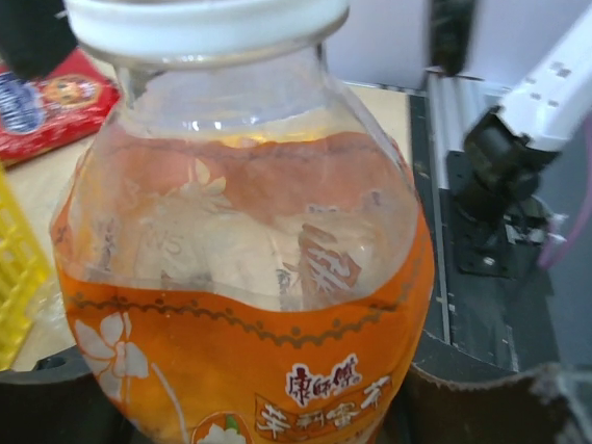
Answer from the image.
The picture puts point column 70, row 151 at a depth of 55.4 cm.
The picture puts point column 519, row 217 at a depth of 52.6 cm.
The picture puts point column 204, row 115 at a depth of 6.6 cm.
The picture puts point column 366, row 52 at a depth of 67.7 cm.
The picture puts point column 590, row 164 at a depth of 59.2 cm.
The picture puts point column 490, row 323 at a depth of 44.2 cm.
